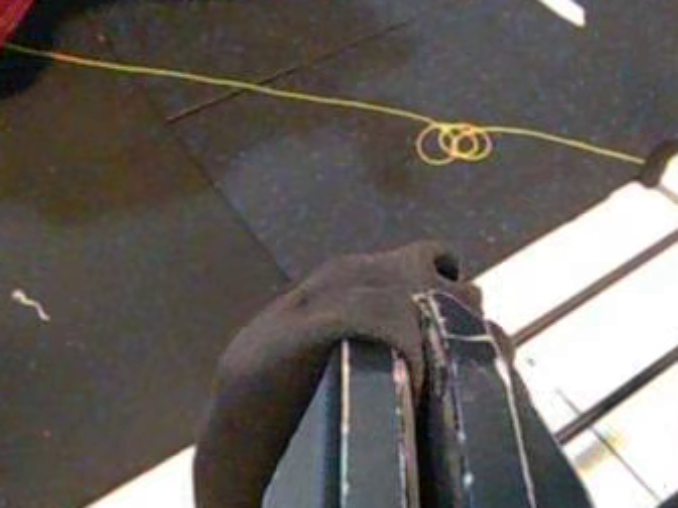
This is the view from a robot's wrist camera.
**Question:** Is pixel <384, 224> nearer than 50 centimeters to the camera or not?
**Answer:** no

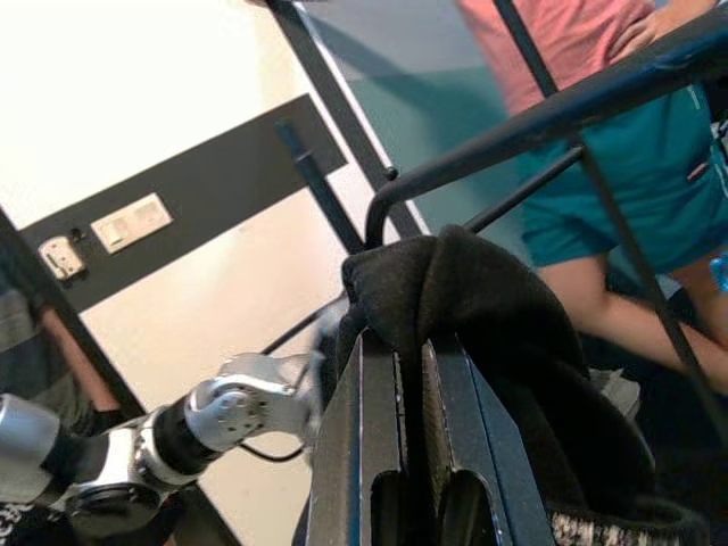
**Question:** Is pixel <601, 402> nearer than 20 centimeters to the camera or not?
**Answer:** yes

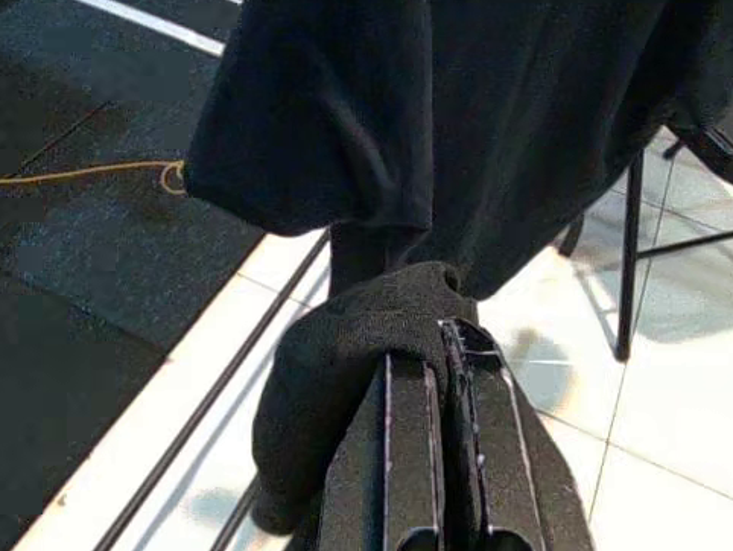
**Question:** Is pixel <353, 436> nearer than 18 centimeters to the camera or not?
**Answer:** yes

